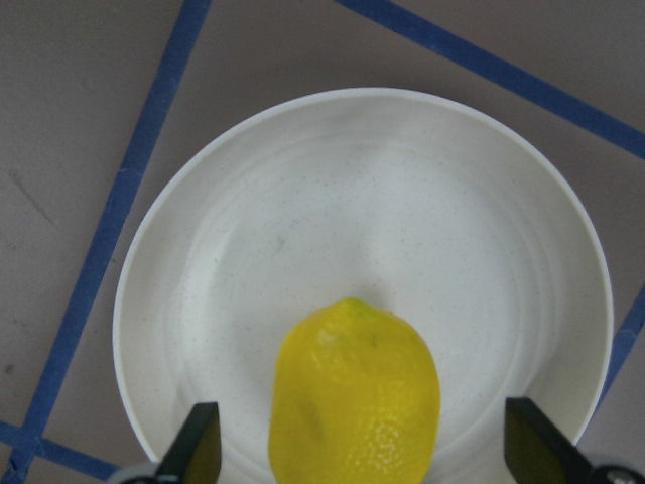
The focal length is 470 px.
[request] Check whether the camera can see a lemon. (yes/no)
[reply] Yes.
